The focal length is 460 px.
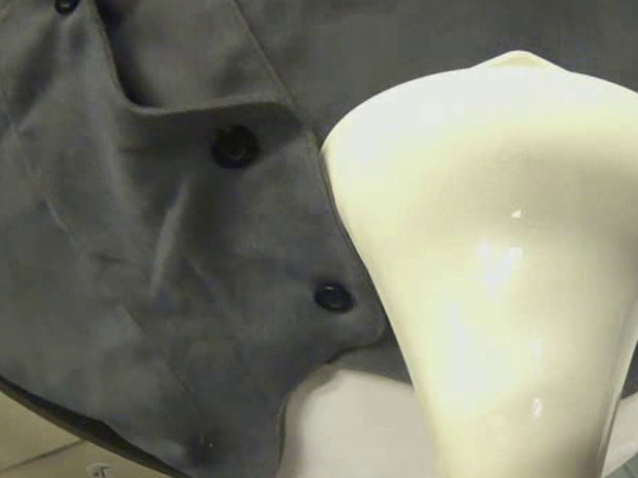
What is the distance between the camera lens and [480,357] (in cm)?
9.8

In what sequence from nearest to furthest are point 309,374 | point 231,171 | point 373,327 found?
point 231,171 < point 373,327 < point 309,374

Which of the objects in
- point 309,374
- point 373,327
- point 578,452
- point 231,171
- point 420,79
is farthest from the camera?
point 309,374

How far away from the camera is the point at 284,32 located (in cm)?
11.4

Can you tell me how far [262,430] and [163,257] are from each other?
4.64 inches

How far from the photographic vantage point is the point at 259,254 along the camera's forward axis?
15.5cm

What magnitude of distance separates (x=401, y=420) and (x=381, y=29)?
0.623 feet

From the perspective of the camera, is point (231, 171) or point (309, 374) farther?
point (309, 374)

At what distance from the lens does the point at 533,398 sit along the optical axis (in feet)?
0.288

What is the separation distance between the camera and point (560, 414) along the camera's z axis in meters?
0.085

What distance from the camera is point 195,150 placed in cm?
13.5

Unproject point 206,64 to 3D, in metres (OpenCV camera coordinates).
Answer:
(-0.038, -0.056, 0.119)

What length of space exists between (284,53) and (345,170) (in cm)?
4.3

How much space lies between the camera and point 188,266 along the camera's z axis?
15.8cm

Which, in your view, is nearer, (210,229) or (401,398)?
(210,229)

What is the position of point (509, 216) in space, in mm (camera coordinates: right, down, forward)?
(44, -7, 100)

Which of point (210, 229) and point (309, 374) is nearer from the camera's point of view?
point (210, 229)

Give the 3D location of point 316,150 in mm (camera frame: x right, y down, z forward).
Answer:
(-2, -29, 131)

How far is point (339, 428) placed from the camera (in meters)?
0.211

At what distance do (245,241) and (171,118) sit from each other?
2.10 inches

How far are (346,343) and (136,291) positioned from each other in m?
0.087

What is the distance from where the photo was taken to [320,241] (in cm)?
14.6

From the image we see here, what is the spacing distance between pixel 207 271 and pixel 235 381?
0.066 meters
